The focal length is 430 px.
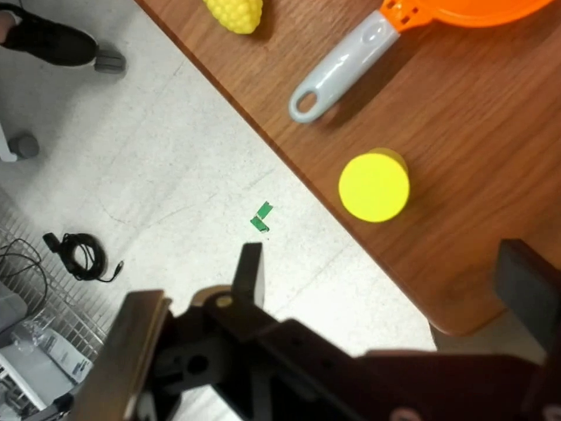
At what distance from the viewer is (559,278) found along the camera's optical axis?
0.409 ft

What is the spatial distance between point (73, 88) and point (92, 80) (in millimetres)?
67

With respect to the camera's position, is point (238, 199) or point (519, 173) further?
point (238, 199)

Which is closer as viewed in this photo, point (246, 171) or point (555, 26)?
point (555, 26)

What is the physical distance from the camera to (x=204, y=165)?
1.051 meters

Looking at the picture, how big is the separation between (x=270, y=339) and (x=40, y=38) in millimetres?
1112

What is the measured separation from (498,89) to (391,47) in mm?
59

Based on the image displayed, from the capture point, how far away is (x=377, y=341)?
1008mm

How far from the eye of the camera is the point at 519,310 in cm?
14.0

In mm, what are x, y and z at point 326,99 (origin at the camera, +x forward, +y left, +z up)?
(209, -23, 54)

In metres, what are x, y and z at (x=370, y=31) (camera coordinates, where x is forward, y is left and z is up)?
(0.199, -0.042, 0.084)

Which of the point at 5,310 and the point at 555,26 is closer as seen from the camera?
the point at 555,26

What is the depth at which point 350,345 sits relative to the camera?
40.51 inches

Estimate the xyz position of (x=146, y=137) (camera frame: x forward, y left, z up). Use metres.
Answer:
(1.107, 0.338, 0.184)

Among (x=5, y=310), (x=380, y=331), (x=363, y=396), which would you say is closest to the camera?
(x=363, y=396)

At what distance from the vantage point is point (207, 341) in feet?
0.373

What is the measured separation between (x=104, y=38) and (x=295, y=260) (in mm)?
735

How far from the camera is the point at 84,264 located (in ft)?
4.137

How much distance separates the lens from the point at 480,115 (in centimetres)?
21.7

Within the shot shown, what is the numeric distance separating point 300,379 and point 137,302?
50 millimetres

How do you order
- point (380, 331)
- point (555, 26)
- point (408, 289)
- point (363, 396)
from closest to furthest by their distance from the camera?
point (363, 396)
point (555, 26)
point (408, 289)
point (380, 331)

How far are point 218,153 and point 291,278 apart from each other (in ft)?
1.134

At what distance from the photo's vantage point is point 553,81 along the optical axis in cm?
20.4
